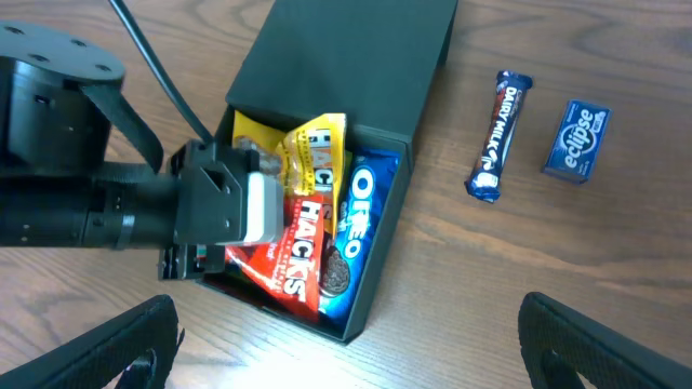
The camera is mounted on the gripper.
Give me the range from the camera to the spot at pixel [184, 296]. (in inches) 16.1
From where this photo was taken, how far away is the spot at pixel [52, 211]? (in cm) 19.6
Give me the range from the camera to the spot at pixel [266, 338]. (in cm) 37.6
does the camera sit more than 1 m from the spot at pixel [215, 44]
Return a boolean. False
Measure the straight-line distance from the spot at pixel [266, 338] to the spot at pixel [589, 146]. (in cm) 38.0
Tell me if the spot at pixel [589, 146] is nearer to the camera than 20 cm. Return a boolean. False
